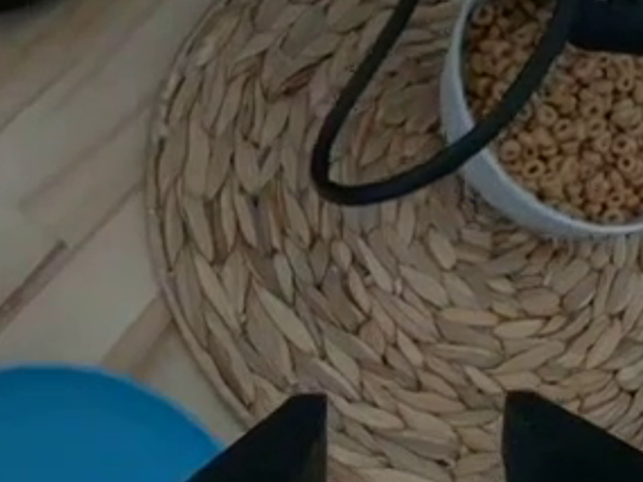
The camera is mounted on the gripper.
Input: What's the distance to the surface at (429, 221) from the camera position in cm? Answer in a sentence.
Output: The surface at (429, 221) appears at a camera distance of 40.3 centimetres.
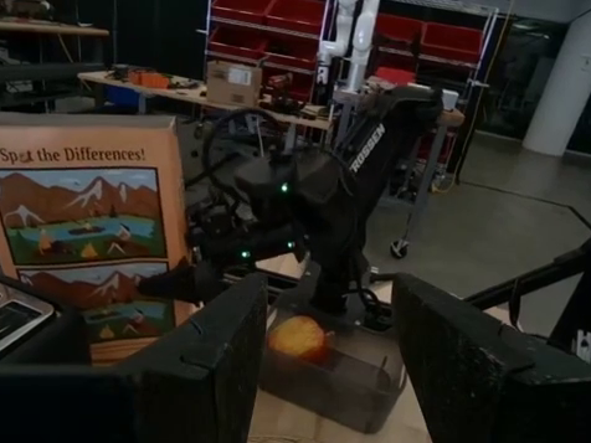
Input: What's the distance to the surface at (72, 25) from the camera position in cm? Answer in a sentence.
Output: The surface at (72, 25) appears at a camera distance of 351.3 centimetres.
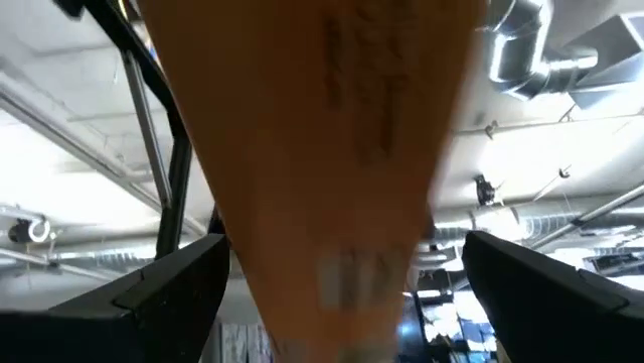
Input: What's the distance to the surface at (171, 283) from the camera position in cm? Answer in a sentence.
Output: The surface at (171, 283) appears at a camera distance of 7.1 centimetres.
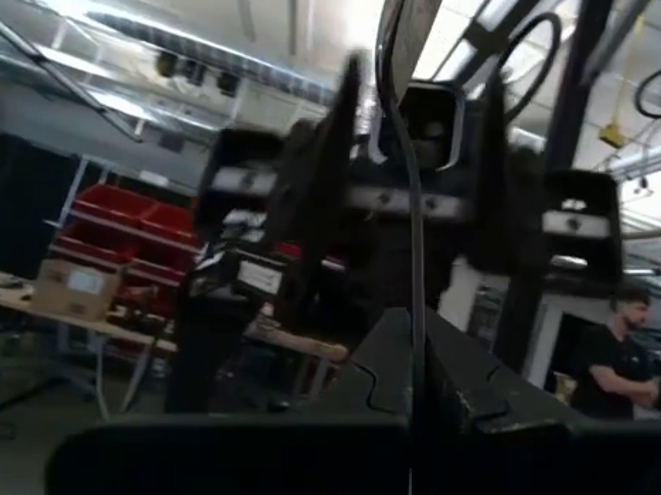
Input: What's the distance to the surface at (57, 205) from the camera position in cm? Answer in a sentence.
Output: The surface at (57, 205) appears at a camera distance of 441.6 centimetres.
